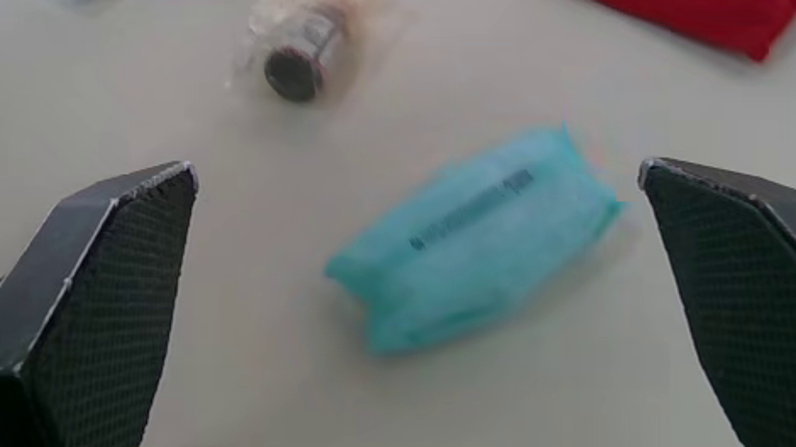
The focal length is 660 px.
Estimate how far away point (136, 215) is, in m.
0.08
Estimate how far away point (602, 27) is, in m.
0.32
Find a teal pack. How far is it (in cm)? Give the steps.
Pixel: (453, 261)
Opposite edges: (367, 325), (581, 161)
Span in pixels = √((581 - 367)² + (325 - 161)²) = 270 px
Real span ≈ 9.2 cm
Distance = focal length × real span / span in pixels = 660 × 9.2 / 270 = 22.5 cm
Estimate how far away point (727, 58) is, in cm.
29.7
